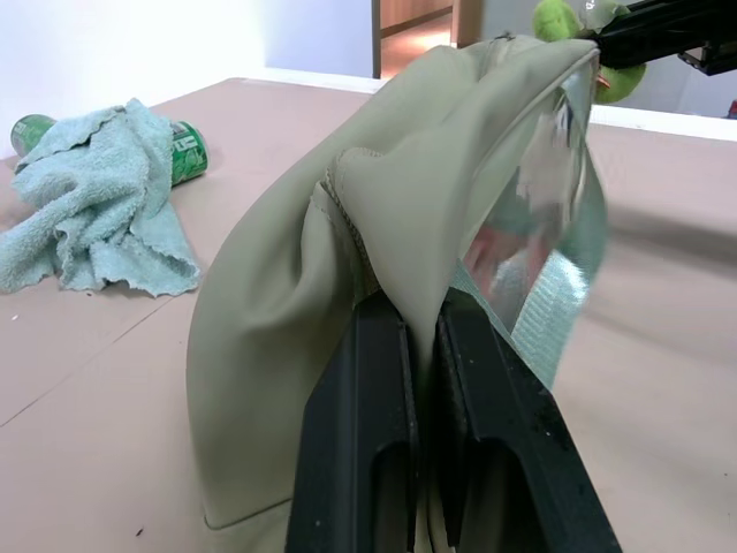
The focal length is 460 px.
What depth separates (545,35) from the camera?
0.259 metres

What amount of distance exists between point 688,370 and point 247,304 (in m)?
0.255

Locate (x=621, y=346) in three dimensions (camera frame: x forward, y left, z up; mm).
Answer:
(262, -146, -40)

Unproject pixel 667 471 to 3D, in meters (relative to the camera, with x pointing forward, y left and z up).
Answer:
(0.200, -0.133, -0.087)

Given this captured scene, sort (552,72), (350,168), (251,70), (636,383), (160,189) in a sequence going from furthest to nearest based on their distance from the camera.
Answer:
(251,70), (160,189), (636,383), (552,72), (350,168)

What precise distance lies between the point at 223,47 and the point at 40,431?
2.438 feet

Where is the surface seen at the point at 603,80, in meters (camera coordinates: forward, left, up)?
(0.274, -0.142, 0.119)

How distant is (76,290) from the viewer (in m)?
0.324

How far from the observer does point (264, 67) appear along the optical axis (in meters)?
0.890

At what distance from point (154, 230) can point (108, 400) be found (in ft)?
0.535

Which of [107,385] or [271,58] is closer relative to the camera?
[107,385]

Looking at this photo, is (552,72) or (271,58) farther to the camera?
(271,58)

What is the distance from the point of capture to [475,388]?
0.062m

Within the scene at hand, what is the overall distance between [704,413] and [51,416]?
1.096 ft

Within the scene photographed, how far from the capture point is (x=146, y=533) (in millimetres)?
186

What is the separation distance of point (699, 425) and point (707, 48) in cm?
21.2

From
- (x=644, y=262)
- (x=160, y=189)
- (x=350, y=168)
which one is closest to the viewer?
(x=350, y=168)

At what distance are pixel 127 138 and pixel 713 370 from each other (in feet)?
1.445

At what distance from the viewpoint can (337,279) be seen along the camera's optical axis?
92 millimetres

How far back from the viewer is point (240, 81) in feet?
2.687

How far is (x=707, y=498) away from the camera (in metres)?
0.190

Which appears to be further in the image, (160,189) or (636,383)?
(160,189)

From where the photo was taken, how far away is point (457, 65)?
14.1 centimetres
